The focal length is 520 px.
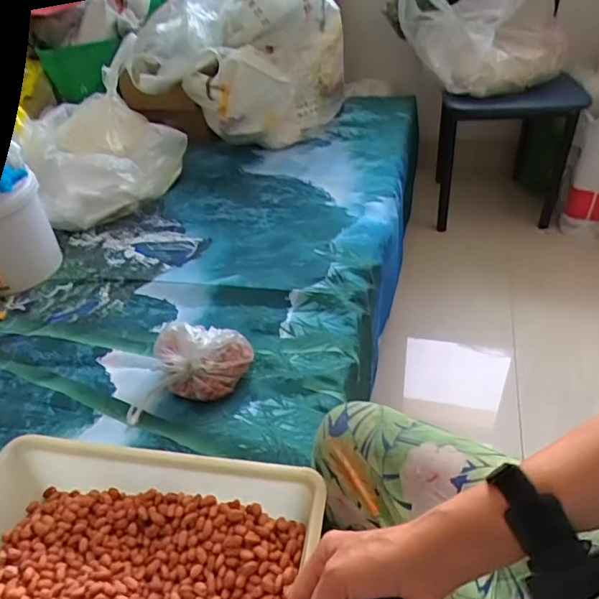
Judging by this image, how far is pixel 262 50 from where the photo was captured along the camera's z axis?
3.952 ft

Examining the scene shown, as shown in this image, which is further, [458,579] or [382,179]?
[382,179]

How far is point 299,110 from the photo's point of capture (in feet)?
4.255

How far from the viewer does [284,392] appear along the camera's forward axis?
0.747 meters

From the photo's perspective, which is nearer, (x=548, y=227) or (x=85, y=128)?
(x=85, y=128)

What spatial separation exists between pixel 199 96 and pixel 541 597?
1178 mm

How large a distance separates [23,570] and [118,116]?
95.6 centimetres

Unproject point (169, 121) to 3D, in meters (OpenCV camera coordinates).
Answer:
(-0.328, -0.450, 1.315)

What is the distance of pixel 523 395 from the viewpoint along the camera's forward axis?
80.93 inches

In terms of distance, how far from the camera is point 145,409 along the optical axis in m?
0.748

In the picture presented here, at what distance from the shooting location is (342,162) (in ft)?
4.178

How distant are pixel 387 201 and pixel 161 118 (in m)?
0.619

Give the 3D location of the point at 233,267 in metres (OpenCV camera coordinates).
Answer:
(-0.126, -0.061, 0.992)

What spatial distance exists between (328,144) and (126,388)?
828mm

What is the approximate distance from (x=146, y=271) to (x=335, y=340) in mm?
409

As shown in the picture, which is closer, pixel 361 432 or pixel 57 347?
pixel 361 432

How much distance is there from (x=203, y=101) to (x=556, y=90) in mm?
927

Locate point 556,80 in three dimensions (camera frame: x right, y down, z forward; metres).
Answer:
(0.701, -0.599, 1.425)

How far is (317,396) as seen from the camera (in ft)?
2.421

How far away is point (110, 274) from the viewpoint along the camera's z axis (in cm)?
99.2

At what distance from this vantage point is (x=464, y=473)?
1.586ft

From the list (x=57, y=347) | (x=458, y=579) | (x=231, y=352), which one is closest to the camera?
(x=458, y=579)

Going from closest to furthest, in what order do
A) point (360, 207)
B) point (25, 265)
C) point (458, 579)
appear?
point (458, 579), point (25, 265), point (360, 207)
